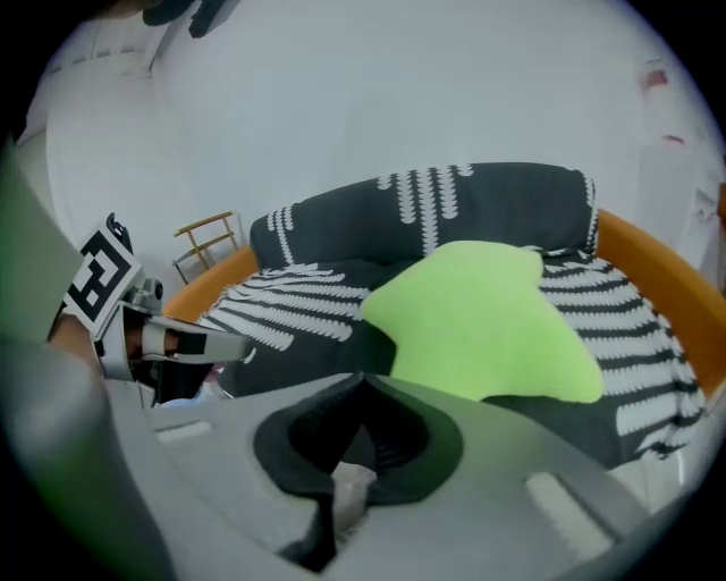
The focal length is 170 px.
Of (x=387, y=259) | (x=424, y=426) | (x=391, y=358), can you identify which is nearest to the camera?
(x=424, y=426)

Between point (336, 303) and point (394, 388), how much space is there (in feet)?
1.21

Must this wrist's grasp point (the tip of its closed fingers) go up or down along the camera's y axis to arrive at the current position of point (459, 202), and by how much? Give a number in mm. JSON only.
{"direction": "up", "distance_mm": 315}

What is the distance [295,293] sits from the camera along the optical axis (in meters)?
0.53

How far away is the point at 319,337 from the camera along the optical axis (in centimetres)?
36.2

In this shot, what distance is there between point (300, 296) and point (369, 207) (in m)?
0.38

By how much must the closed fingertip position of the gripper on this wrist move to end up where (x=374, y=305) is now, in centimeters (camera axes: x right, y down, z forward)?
(2.3, -2.6, 18.0)

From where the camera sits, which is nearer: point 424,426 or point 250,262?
point 424,426

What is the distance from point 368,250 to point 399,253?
0.389 feet

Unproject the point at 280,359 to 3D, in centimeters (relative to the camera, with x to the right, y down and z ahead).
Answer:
(-18.4, 15.2, 33.6)

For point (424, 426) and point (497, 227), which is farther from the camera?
point (497, 227)

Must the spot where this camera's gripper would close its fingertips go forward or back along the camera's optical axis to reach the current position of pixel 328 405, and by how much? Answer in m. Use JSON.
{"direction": "back", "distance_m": 0.032}

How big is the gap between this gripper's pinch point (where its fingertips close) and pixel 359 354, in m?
0.22

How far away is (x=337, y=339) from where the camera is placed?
0.35 m

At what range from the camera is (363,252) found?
2.074 feet

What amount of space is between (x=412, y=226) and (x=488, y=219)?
238 mm

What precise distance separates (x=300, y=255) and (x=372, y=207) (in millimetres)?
400

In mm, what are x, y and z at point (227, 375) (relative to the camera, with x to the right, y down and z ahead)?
(-351, 218, 341)

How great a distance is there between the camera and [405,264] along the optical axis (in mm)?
559

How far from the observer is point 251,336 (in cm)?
40.9

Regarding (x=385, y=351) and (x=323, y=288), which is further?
(x=323, y=288)

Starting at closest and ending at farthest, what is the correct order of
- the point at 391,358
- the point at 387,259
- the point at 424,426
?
the point at 424,426
the point at 391,358
the point at 387,259

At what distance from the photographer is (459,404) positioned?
2.58 inches

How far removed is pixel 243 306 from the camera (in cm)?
54.9

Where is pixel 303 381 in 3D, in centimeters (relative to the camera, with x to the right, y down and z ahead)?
(-11.6, 17.4, 29.0)

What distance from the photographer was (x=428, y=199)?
1.572 ft

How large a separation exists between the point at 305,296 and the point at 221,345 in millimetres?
399
